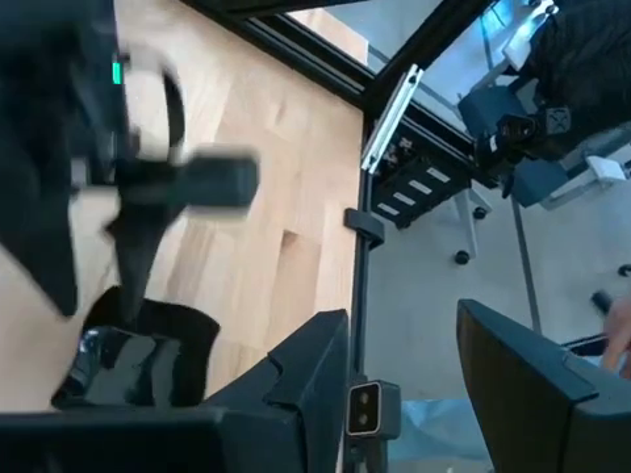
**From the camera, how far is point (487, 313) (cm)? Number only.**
9.1

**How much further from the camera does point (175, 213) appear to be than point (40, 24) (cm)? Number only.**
4.0

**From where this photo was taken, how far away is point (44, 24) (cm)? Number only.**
18.0

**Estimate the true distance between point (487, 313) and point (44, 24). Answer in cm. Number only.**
19.8

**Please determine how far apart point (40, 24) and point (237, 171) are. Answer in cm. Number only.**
9.3

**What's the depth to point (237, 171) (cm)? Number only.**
20.6

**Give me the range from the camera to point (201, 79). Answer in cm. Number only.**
48.0

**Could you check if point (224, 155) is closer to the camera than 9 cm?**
no

